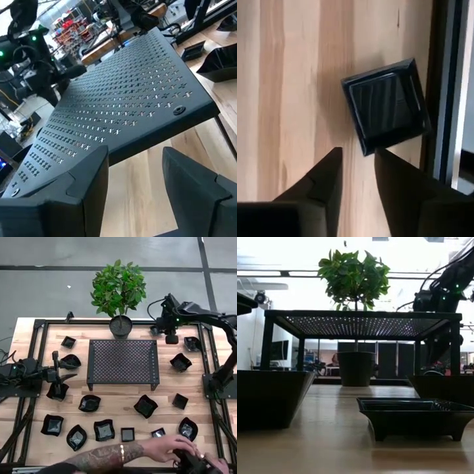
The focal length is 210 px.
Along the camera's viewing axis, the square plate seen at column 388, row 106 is 180 millimeters out.
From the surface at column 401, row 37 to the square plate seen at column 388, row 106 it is 59 millimeters.
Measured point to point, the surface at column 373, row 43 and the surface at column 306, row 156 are 107 millimeters apart.
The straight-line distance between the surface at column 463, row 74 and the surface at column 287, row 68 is 143 millimeters.
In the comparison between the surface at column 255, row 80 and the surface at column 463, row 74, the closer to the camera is the surface at column 255, row 80.
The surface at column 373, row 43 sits 176 millimeters from the camera.
